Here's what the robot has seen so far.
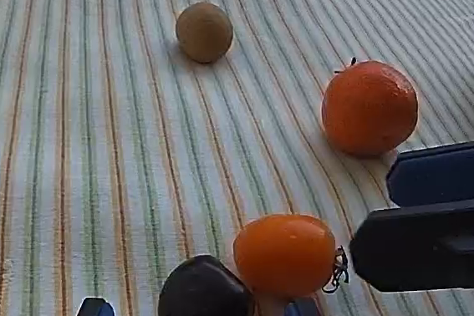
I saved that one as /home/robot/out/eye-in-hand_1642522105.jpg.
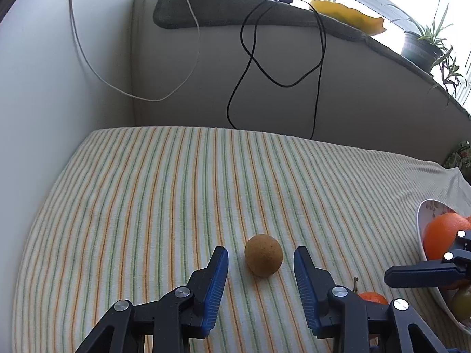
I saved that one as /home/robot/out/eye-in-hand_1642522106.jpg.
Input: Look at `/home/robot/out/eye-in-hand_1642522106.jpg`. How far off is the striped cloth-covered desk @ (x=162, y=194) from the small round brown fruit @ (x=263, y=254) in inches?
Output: 3.7
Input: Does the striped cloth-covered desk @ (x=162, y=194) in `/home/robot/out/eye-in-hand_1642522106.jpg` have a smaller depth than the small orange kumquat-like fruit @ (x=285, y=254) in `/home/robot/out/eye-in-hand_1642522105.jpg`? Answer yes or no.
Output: no
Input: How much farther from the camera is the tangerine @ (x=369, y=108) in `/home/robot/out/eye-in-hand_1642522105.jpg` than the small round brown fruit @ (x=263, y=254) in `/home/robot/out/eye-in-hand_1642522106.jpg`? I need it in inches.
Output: 1.9
